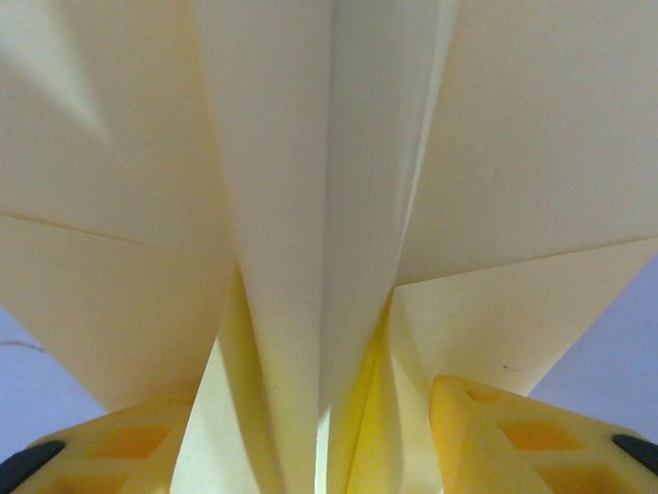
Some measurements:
**Is pixel column 339, row 14 less than 20 centimetres away from where the picture was taken? (yes/no)**
yes

**Not the pixel distance, the real one: how far is pixel column 90, row 96 from pixel column 554, row 190?**
approximately 9.9 centimetres

**Range to pixel column 138, row 210?**
approximately 8.7 centimetres

**i need the depth for pixel column 554, row 190**
approximately 8.7 centimetres

**I want to know how far pixel column 259, row 143 is from the camera.**
approximately 8.2 centimetres

**Measure how far pixel column 138, row 210 and pixel column 473, row 160 are from each other.**
approximately 7.2 centimetres

**How far into the scene is pixel column 174, row 329, counting from the camera?**
approximately 9.0 centimetres

